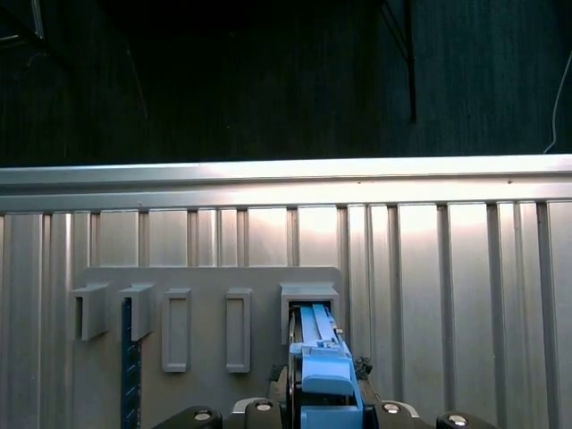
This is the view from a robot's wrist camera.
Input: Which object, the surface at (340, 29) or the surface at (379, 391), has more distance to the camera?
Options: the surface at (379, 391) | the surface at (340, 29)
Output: the surface at (340, 29)
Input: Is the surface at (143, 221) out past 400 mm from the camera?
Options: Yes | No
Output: No
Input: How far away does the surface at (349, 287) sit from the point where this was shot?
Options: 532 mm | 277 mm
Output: 277 mm
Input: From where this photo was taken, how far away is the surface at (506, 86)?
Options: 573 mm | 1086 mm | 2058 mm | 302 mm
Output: 1086 mm
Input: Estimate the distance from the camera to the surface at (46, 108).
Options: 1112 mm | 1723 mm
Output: 1112 mm
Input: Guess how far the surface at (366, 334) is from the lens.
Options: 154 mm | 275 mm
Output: 275 mm
